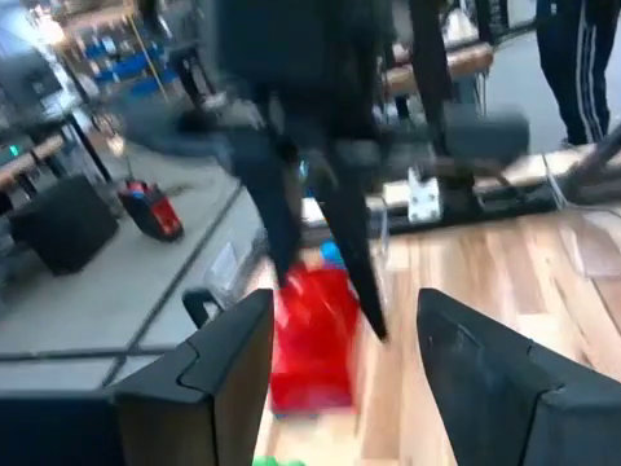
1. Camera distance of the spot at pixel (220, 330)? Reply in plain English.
The z-distance from the camera to the spot at pixel (220, 330) is 7.9 centimetres.
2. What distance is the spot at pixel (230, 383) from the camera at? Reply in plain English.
The spot at pixel (230, 383) has a depth from the camera of 6.7 centimetres.
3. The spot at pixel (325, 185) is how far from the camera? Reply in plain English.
The scene depth at the spot at pixel (325, 185) is 17.2 centimetres.
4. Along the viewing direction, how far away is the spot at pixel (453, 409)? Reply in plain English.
Seen from the camera, the spot at pixel (453, 409) lies at a depth of 8.5 centimetres.
